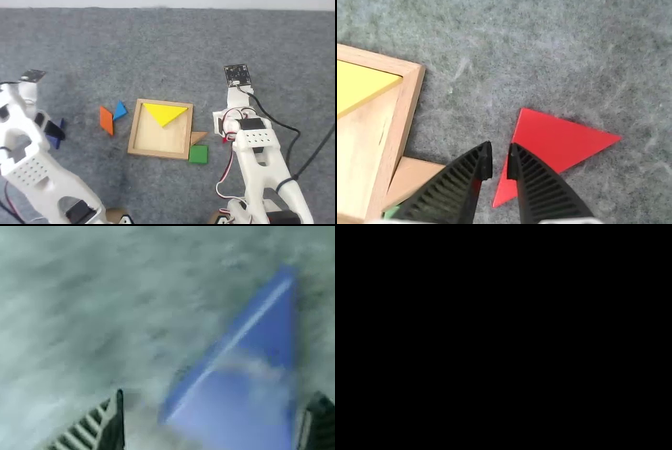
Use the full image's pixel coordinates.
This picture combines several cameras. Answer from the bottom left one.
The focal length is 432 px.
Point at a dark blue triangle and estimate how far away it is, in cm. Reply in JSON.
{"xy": [249, 406], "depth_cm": 12.4}
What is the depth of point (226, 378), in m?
0.120
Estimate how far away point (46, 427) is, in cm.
12.8
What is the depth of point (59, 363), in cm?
12.0
